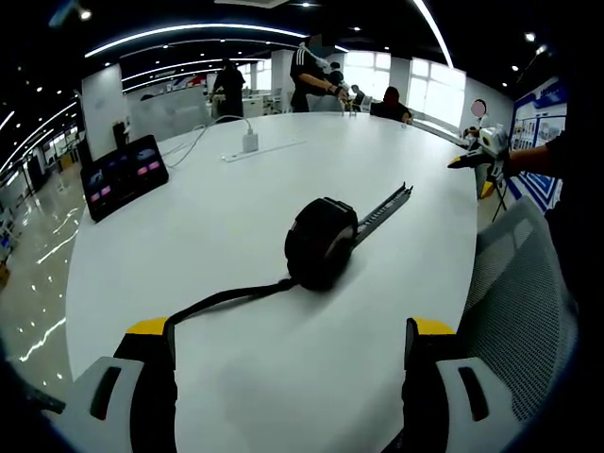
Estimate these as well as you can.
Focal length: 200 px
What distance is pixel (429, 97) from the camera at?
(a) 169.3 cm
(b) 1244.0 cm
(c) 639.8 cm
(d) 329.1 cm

(d) 329.1 cm

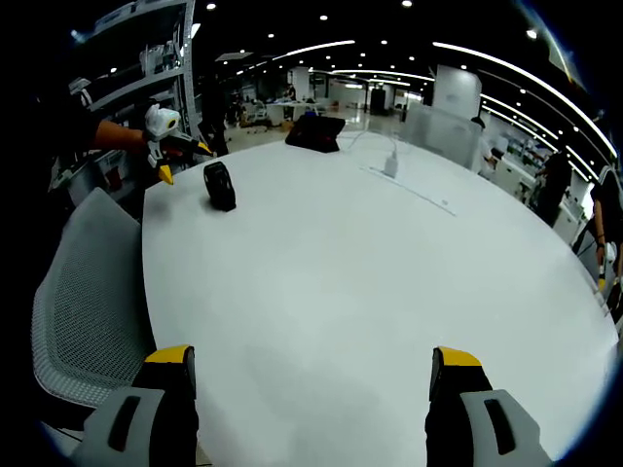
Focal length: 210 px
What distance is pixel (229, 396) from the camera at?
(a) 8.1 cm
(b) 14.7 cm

(b) 14.7 cm

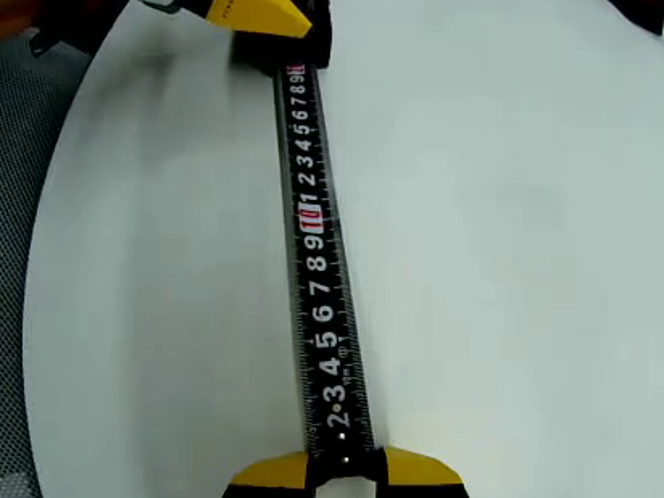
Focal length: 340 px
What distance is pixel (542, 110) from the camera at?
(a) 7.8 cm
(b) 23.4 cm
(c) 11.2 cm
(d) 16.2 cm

(d) 16.2 cm

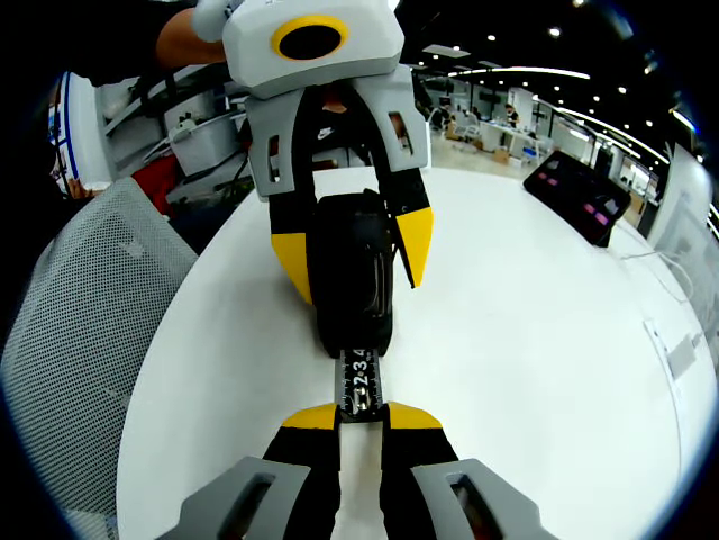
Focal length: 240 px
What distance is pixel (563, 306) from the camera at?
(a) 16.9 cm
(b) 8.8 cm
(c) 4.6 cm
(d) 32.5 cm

(a) 16.9 cm

